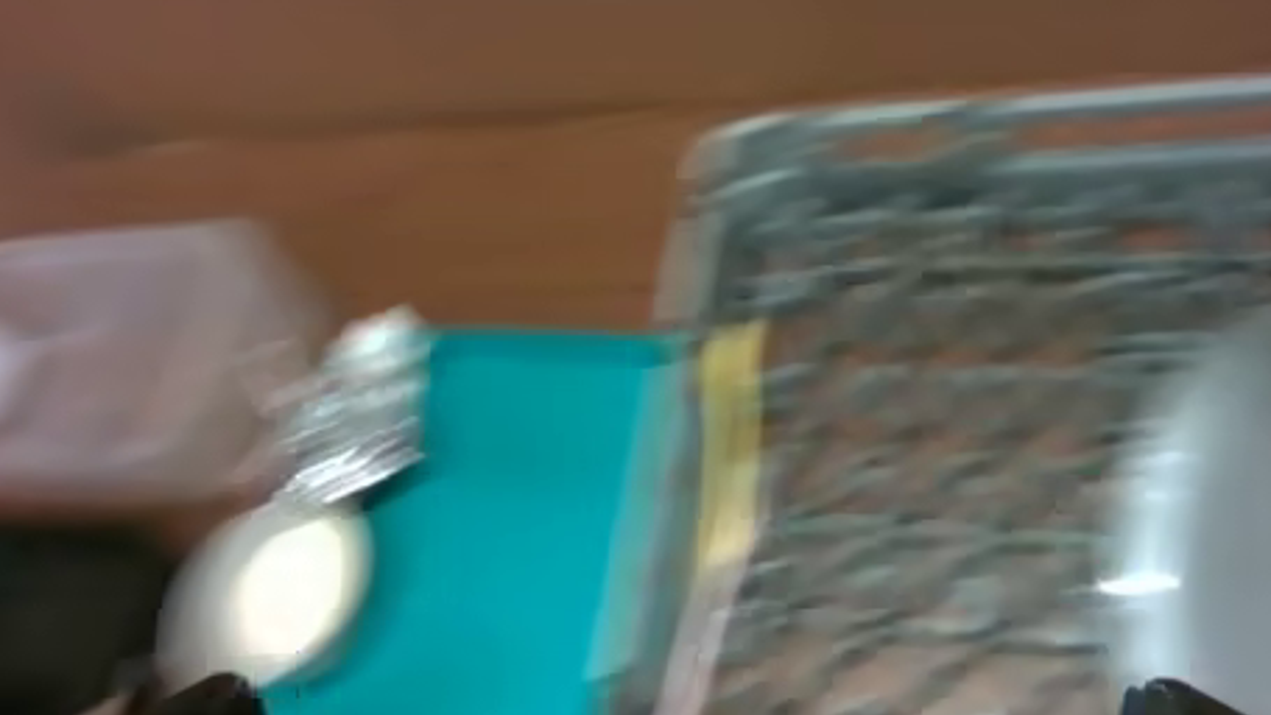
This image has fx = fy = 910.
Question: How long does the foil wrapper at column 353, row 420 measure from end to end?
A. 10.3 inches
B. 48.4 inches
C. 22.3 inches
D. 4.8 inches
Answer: D

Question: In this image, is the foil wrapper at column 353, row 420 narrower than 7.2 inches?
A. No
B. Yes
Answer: B

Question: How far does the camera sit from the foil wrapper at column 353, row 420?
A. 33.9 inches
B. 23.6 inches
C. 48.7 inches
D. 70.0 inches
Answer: B

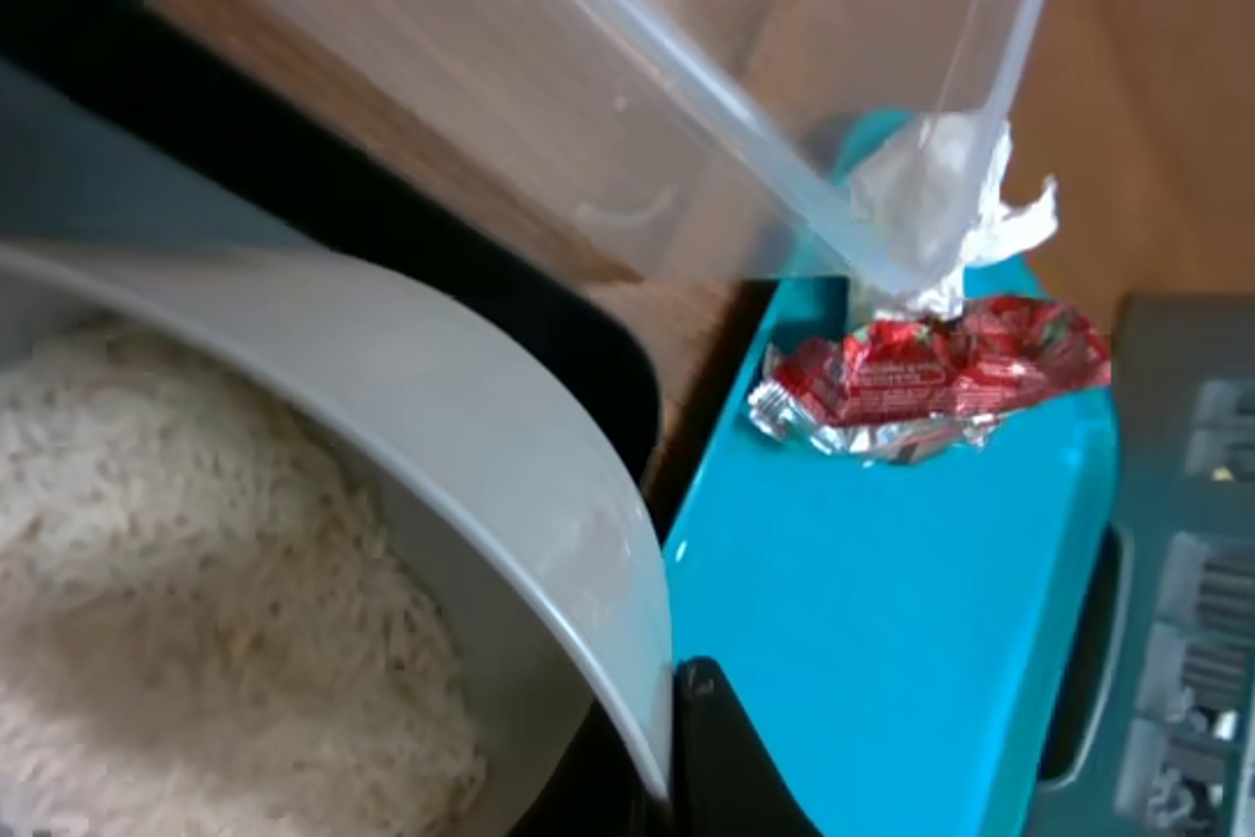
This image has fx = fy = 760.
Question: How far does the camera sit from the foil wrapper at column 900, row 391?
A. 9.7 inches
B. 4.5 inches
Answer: A

